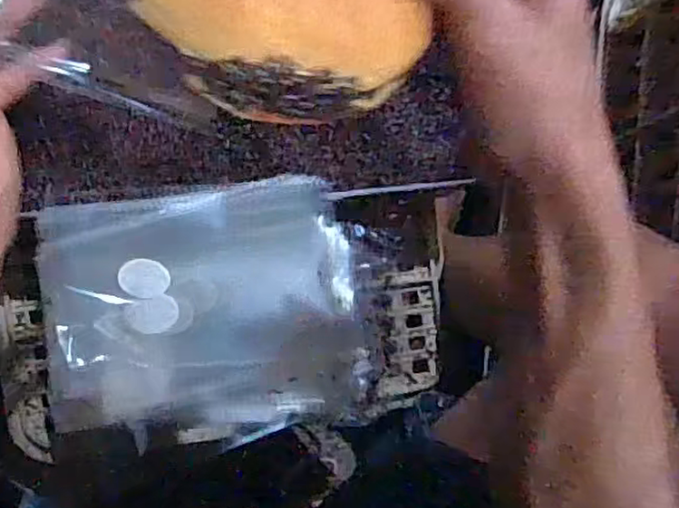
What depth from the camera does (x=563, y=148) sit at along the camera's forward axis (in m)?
0.273

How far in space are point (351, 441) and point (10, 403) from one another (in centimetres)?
28.8

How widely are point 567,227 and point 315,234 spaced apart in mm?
241

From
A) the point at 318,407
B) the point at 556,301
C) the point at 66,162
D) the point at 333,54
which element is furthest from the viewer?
the point at 318,407

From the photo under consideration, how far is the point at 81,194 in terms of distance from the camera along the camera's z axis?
0.459m

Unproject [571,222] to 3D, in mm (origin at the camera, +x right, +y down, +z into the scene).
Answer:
(91, -11, 289)

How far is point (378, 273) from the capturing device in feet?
1.791

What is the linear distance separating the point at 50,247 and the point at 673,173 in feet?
1.468

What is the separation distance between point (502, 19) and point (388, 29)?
0.042 meters

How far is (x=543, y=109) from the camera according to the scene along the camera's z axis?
0.879 ft

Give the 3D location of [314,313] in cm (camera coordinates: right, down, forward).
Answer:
(-2.3, 4.8, 49.8)

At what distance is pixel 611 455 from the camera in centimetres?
29.9

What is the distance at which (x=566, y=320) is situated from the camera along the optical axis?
0.299 metres

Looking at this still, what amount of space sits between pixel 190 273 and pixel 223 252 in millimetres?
31

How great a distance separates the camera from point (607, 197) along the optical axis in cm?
28.6

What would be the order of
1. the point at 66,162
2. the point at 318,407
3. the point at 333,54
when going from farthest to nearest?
the point at 318,407 → the point at 66,162 → the point at 333,54

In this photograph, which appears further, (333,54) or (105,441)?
(105,441)

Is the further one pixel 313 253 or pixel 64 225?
pixel 313 253

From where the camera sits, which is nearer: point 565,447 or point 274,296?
point 565,447

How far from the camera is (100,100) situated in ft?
1.495

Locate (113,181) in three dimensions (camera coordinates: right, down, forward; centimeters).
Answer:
(-17.7, -5.7, 47.8)

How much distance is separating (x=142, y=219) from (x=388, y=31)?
0.275m

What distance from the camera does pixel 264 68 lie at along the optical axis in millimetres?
253
